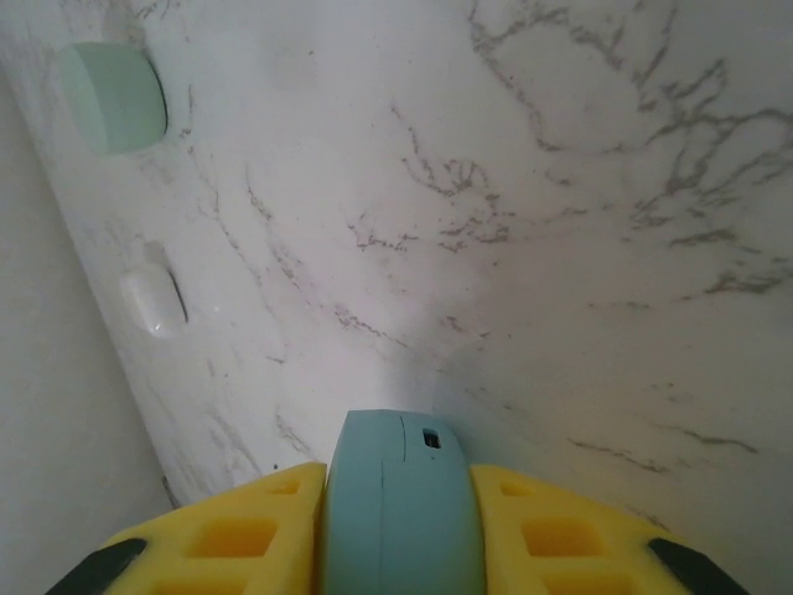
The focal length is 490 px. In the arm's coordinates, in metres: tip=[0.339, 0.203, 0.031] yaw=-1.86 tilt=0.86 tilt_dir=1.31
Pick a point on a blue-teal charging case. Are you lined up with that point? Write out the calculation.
Blue-teal charging case: pixel (400, 508)
Where the gripper would land if lowered straight down: (479, 433)
Error right in the picture ≈ 0.011 m, ignoring height (the point only appears left of the landing spot because of the viewpoint)
Error up in the picture ≈ 0.012 m, ignoring height (the point only appears below the landing spot because of the viewpoint)
Picture right, in the arm's axes = (cos(yaw), sin(yaw)) = (cos(-1.86), sin(-1.86)) = (-0.285, -0.958)
Picture up, in the arm's axes = (-sin(yaw), cos(yaw)) = (0.958, -0.285)
Move = error right · picture right + error up · picture up = 0.011 · (-0.285, -0.958) + 0.012 · (0.958, -0.285) = (0.008, -0.014) m
Target = tip + move = (0.339, 0.203) + (0.008, -0.014) = (0.347, 0.189) m
Length of the move = √(0.008² + (-0.014)²) = 0.016 m
Lined up (within 0.02 m)? 0.016 < 0.02, so yes
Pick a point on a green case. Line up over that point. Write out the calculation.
Green case: pixel (114, 96)
Where the gripper would land if lowered straight down: (479, 433)
Error right in the picture ≈ -0.159 m
Error up in the picture ≈ 0.060 m
Picture right, in the arm's axes = (cos(yaw), sin(yaw)) = (cos(-1.86), sin(-1.86)) = (-0.285, -0.958)
Picture up, in the arm's axes = (-sin(yaw), cos(yaw)) = (0.958, -0.285)
Move = error right · picture right + error up · picture up = -0.159 · (-0.285, -0.958) + 0.060 · (0.958, -0.285) = (0.103, 0.135) m
Target = tip + move = (0.339, 0.203) + (0.103, 0.135) = (0.442, 0.338) m
Length of the move = √(0.103² + 0.135²) = 0.170 m
Lined up before moving (within 0.02 m)? 0.170 ≥ 0.02, so no
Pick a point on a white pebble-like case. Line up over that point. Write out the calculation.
White pebble-like case: pixel (153, 301)
Where the gripper would land if lowered straight down: (479, 433)
Error right in the picture ≈ -0.214 m
Error up in the picture ≈ -0.047 m, ignoring height (the point only appears above the landing spot because of the viewpoint)
Picture right, in the arm's axes = (cos(yaw), sin(yaw)) = (cos(-1.86), sin(-1.86)) = (-0.285, -0.958)
Picture up, in the arm's axes = (-sin(yaw), cos(yaw)) = (0.958, -0.285)
Move = error right · picture right + error up · picture up = -0.214 · (-0.285, -0.958) + (-0.047) · (0.958, -0.285) = (0.016, 0.218) m
Target = tip + move = (0.339, 0.203) + (0.016, 0.218) = (0.355, 0.421) m
Length of the move = √(0.016² + 0.218²) = 0.219 m
Lined up before moving (within 0.02 m)? 0.219 ≥ 0.02, so no
